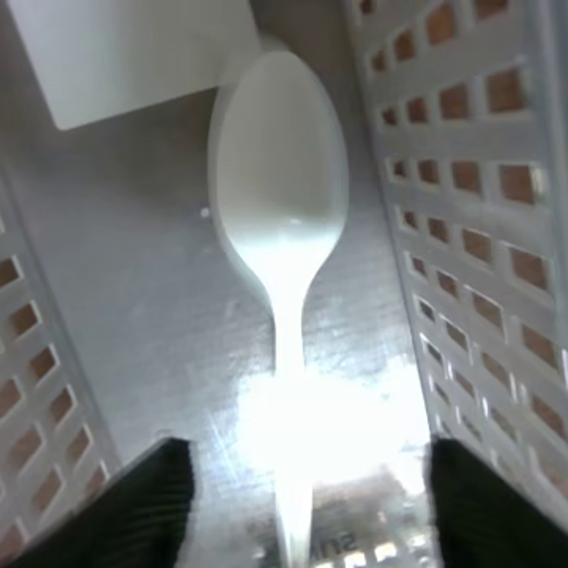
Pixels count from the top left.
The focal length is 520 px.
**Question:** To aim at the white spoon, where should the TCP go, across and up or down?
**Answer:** 7 mm left, 41 mm up.

